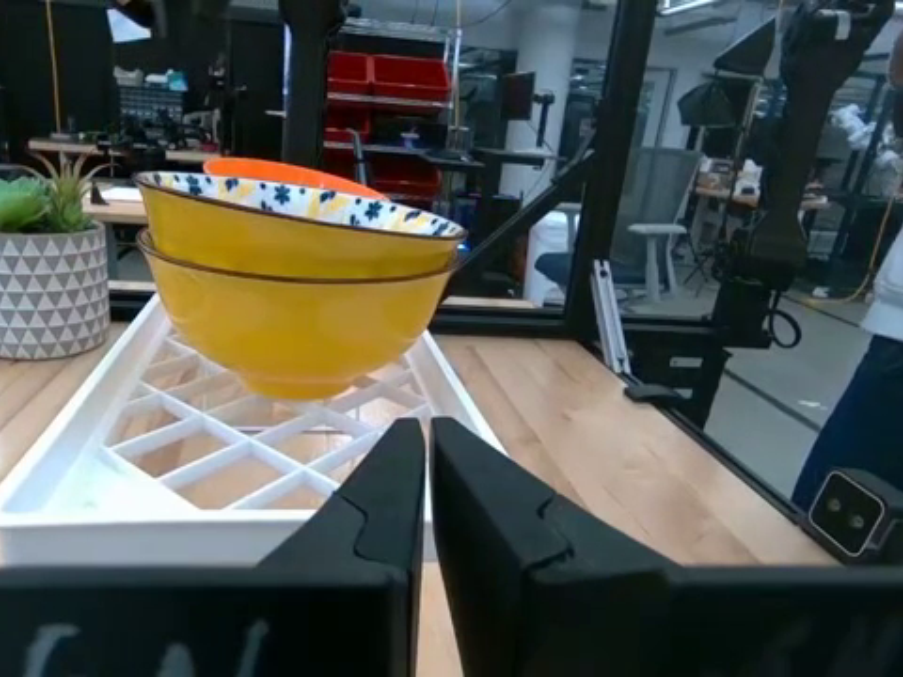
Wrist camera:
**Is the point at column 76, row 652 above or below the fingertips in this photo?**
In the photo, the point at column 76, row 652 is below the fingertips.

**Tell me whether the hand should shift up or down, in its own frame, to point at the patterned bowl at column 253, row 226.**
Shift up.

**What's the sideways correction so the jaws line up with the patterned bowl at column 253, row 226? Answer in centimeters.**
4 centimeters left, more or less.

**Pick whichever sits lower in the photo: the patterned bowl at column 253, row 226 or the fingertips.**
In the photo, the fingertips appear lower than the patterned bowl at column 253, row 226.

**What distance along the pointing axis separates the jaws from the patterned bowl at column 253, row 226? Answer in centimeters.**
8 centimeters ahead.

